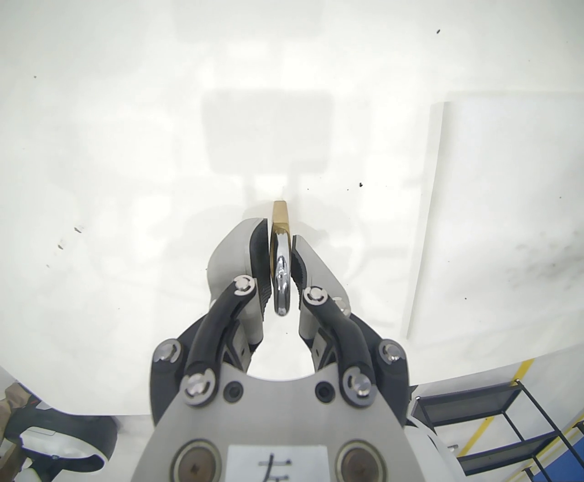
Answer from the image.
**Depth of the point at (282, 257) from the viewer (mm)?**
About 107 mm.

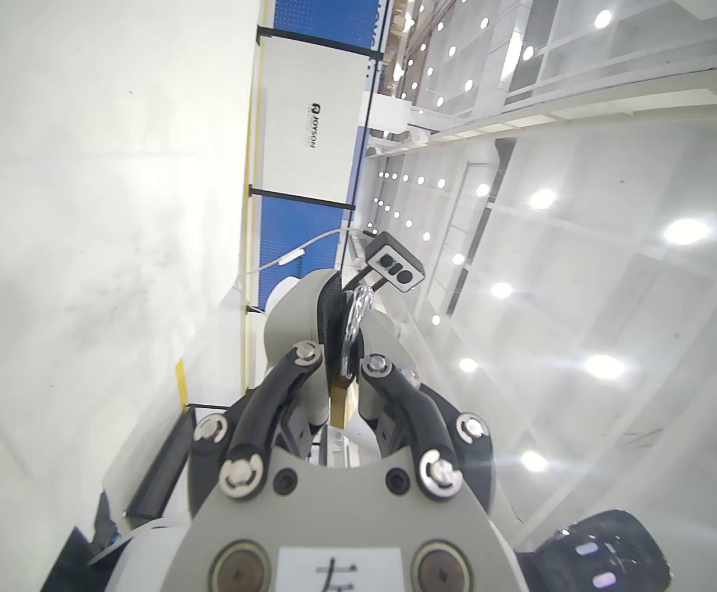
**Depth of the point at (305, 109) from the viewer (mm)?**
About 2478 mm.

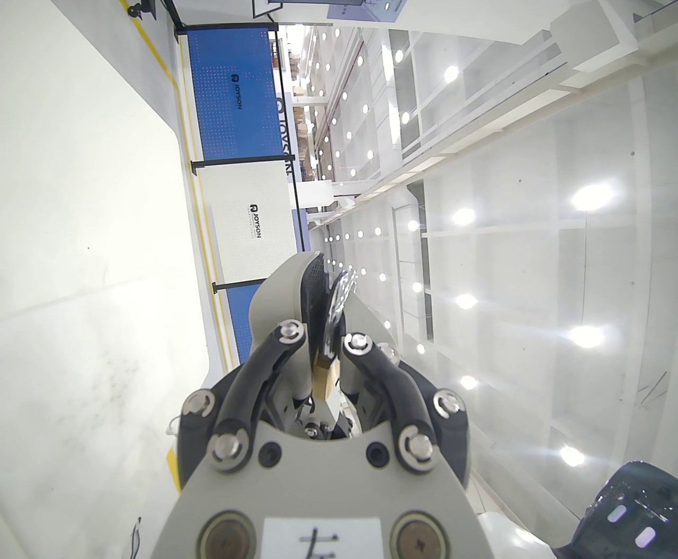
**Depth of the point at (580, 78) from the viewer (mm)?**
About 2915 mm.

